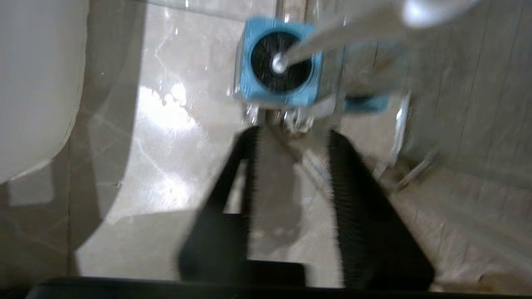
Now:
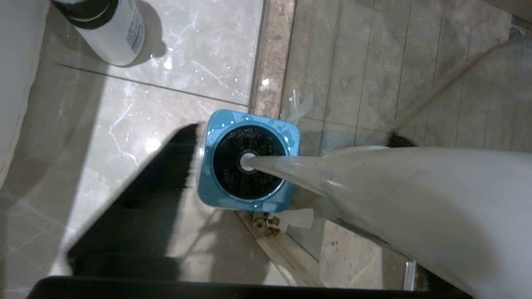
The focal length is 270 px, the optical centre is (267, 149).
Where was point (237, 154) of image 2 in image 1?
[270, 59]
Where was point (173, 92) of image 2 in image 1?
[206, 16]
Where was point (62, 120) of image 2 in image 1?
[116, 45]
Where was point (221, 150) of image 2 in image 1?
[256, 55]
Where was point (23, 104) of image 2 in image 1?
[84, 33]
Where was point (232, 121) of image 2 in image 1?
[264, 28]
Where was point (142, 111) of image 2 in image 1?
[181, 34]
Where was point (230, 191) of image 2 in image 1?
[265, 89]
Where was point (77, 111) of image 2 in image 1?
[127, 37]
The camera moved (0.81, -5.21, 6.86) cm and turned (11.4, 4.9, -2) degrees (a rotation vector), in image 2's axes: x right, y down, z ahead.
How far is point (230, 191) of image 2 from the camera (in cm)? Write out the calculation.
Same point in image 1: (265, 89)
Lens distortion: small
Corrected for the turn = (265, 89) rotated by (-11.4, -4.9, 2) degrees = (243, 143)
Shift in y = 143 − 191 = -48 px
Pixels from centre = 143 − 149 = -6 px
Depth = (focal length × move down − pixels from centre × move ahead) ÷ shift = (270 × (-5.21) − (-6) × 6.86) ÷ (-48) = (-1406.7 − (-41.16)) ÷ (-48) = -1365.54 ÷ (-48) = 28.4 cm
